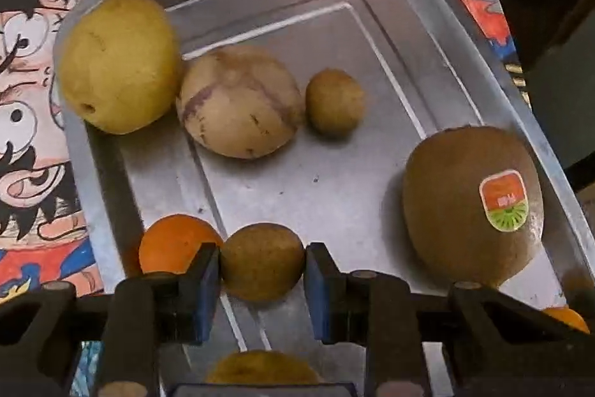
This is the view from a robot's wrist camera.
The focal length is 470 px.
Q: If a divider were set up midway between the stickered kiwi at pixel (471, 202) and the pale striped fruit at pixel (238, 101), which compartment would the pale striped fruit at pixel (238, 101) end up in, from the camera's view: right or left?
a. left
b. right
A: a. left
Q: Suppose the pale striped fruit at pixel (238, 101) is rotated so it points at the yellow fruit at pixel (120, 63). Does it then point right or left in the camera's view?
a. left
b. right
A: a. left
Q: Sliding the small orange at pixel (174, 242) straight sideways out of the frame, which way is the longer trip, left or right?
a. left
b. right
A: b. right
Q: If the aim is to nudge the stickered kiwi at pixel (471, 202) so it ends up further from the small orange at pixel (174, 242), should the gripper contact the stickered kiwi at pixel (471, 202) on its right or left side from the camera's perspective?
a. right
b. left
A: b. left
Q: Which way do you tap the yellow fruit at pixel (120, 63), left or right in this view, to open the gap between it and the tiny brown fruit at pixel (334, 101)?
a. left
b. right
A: a. left
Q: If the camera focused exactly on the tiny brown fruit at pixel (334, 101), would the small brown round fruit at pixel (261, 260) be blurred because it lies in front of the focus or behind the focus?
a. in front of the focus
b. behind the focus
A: a. in front of the focus
